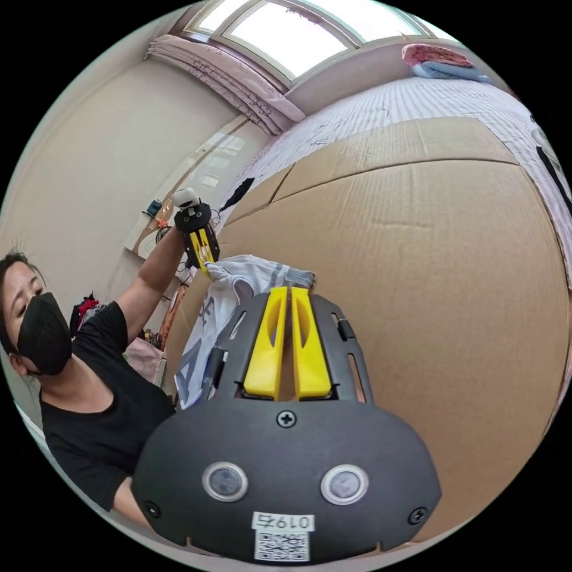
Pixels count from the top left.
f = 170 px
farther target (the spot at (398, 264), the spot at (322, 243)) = spot at (322, 243)
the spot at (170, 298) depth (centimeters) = 174.0
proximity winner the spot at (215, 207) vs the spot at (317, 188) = spot at (317, 188)
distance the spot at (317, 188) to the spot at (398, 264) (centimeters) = 37.3
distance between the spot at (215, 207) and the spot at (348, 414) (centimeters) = 220.1
